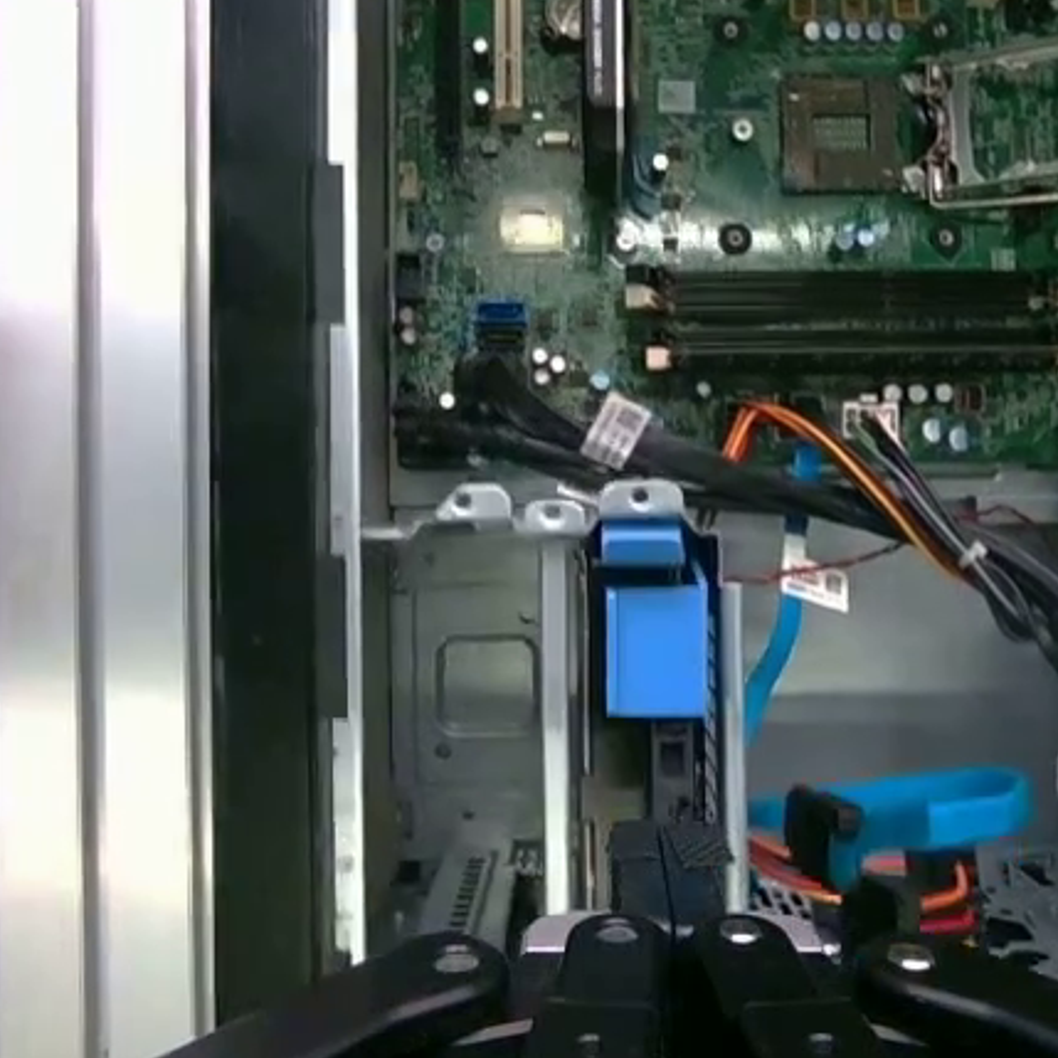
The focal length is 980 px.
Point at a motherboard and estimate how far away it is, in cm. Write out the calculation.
Pixel: (721, 149)
Edges: (398, 178), (1041, 178)
Size in pixels = 1041 - 398 = 643 px
Physical size ~ 22.1 cm
Depth = focal length * physical size / size in pixels = 980 * 22.1 / 643 = 33.7 cm
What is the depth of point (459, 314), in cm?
34.3
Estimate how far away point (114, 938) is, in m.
0.356
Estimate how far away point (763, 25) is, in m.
0.349
